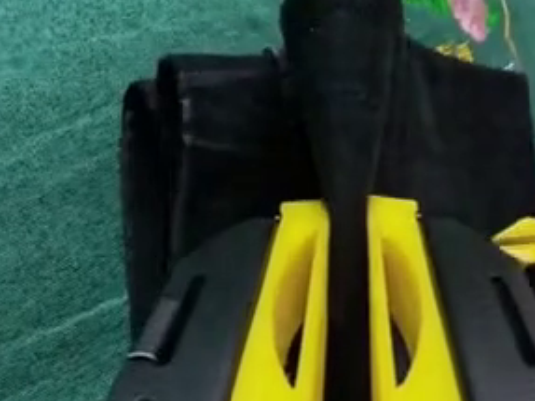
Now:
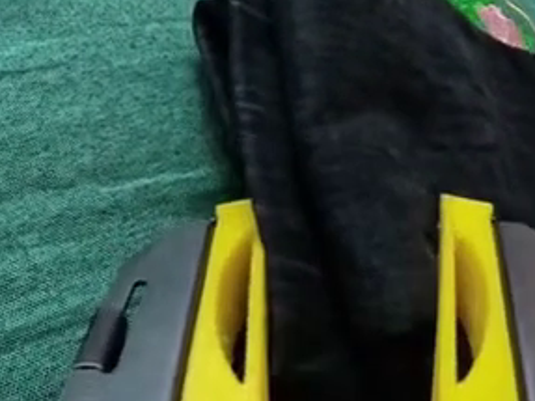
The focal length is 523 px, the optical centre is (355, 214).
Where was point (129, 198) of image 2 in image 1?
[69, 335]
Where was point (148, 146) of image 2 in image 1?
[82, 275]
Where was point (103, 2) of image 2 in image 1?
[25, 95]
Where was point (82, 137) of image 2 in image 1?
[19, 281]
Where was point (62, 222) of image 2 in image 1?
[14, 375]
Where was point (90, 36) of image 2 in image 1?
[13, 149]
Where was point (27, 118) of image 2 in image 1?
out of view
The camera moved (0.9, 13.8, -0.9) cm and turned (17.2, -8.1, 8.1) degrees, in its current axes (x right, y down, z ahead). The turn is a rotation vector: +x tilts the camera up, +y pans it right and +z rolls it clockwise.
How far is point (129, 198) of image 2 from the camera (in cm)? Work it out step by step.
In image 1: (69, 335)
Lens distortion: too large to triangulate
Estimated depth ≈ 20.7 cm
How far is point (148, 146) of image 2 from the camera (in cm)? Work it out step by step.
In image 1: (82, 275)
Lens distortion: too large to triangulate
Estimated depth ≈ 22.1 cm
